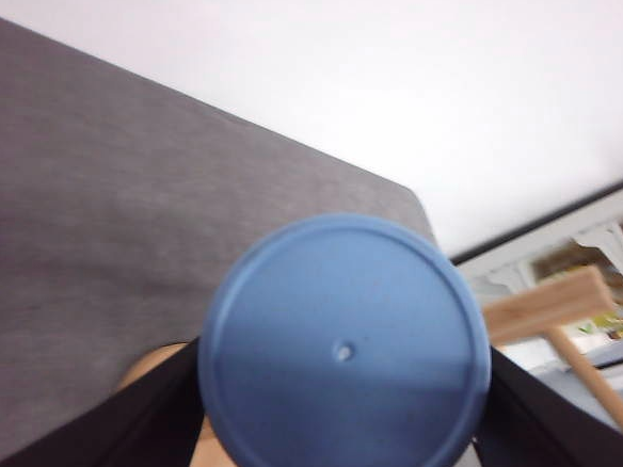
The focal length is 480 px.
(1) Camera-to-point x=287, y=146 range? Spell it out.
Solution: Seven hundred fifty-nine millimetres.
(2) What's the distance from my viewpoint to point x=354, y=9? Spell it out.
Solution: Five hundred sixty-nine millimetres.
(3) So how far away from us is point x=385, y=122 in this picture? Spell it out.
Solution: Eight hundred nine millimetres.
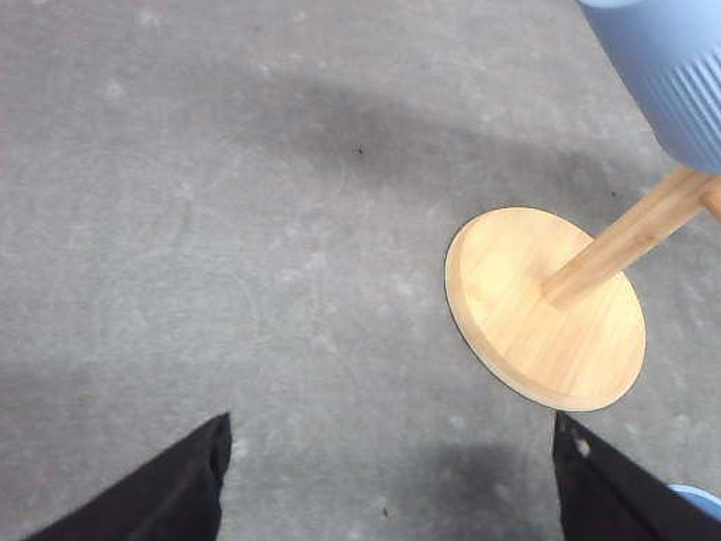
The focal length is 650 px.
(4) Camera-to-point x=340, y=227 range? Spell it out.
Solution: Four hundred nineteen millimetres.
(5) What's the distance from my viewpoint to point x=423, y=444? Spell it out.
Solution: Three hundred fifty-eight millimetres.
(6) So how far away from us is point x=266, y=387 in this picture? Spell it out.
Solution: Three hundred forty-four millimetres.
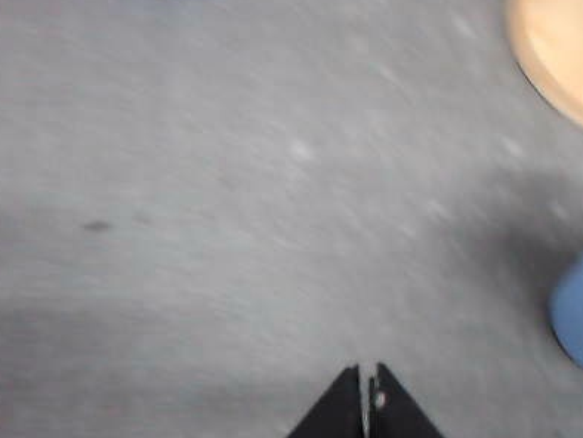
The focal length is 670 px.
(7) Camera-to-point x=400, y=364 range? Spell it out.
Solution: Three hundred six millimetres.
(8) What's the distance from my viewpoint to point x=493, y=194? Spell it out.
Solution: Three hundred fifty-eight millimetres.
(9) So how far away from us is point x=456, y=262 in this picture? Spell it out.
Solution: Three hundred thirty-five millimetres.
